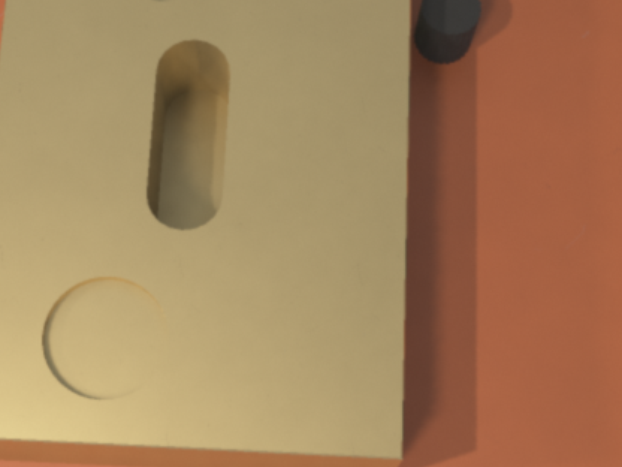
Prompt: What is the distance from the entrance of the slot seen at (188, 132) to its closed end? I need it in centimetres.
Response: 4 cm

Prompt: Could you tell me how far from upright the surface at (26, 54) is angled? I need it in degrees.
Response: 90 degrees

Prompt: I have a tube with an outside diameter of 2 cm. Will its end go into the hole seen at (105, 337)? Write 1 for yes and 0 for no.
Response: 1

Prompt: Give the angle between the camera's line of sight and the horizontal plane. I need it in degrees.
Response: 72 degrees

